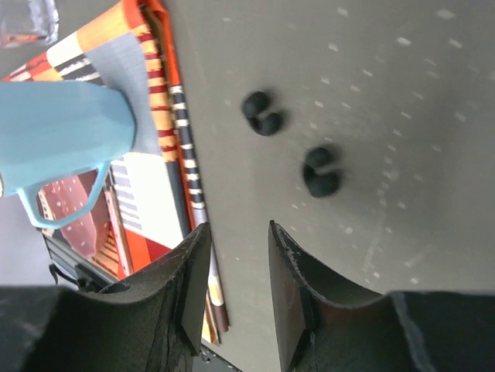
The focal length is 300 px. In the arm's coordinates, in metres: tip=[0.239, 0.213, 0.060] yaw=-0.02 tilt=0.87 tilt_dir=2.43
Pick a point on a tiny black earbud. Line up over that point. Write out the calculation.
Tiny black earbud: at (323, 185)
Where the gripper would land: (297, 200)
Offset right in the image ≈ 0.023 m
Offset up in the image ≈ 0.018 m
Image right, in the arm's axes = (cos(yaw), sin(yaw)) = (cos(-0.02), sin(-0.02)) = (1.000, -0.020)
Image up, in the arm's axes = (-sin(yaw), cos(yaw)) = (0.020, 1.000)
Move = offset right × image right + offset up × image up = 0.023 × (1.000, -0.020) + 0.018 × (0.020, 1.000) = (0.023, 0.018) m
New position = tip + move = (0.239, 0.213) + (0.023, 0.018) = (0.262, 0.231) m
Length of the move = √(0.023² + 0.018²) = 0.029 m
Lined up to begin with (within 0.02 m)? 0.029 ≥ 0.02, so no
